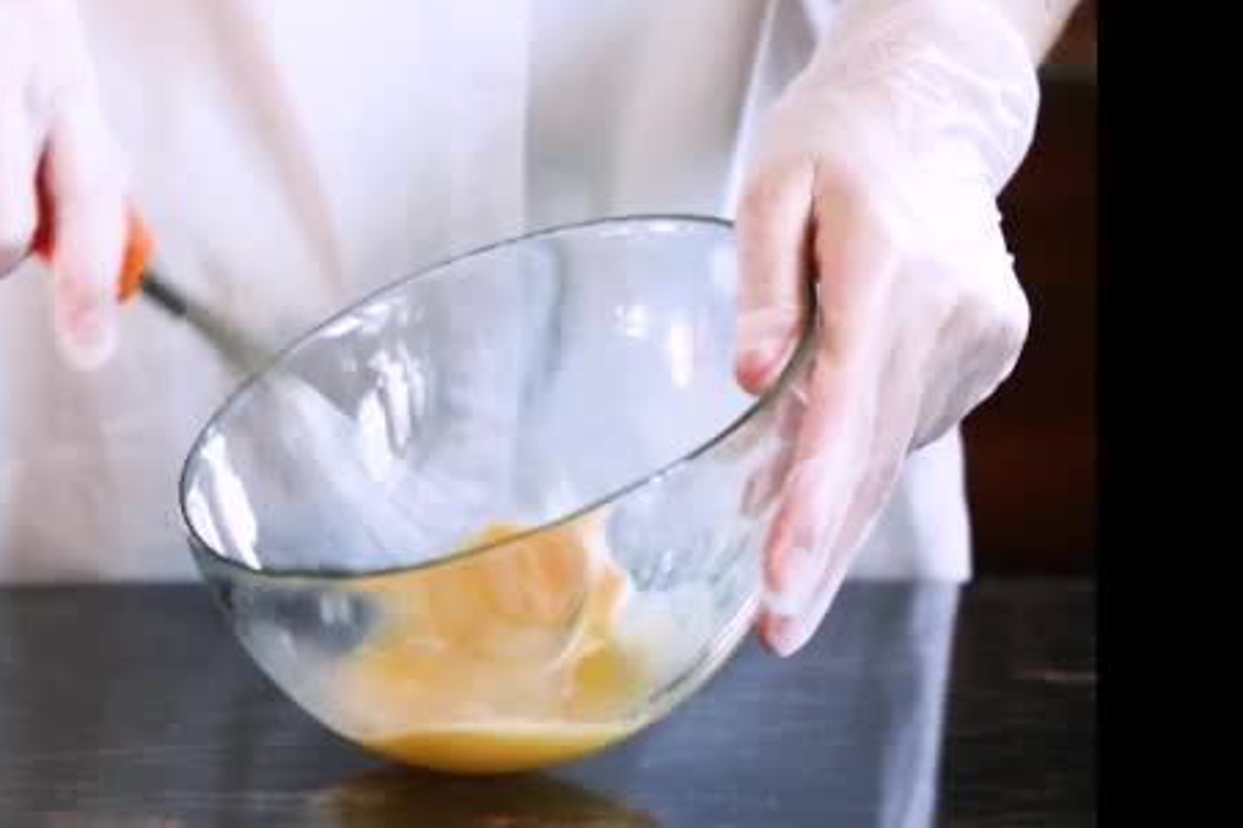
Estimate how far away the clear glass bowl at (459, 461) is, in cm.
120.0
